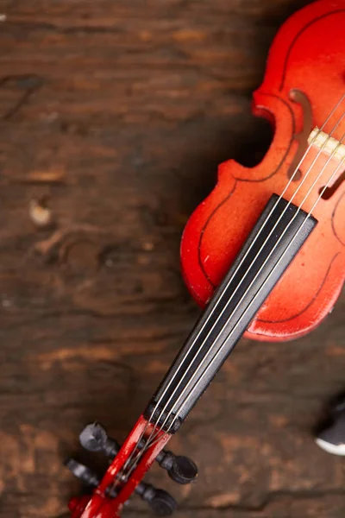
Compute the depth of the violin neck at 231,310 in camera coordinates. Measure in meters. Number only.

0.137

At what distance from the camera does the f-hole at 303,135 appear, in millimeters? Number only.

144

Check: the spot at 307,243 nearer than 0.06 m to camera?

No

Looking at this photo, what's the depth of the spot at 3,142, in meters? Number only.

0.162

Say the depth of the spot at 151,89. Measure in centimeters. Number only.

16.3

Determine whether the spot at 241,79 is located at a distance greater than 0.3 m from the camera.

No

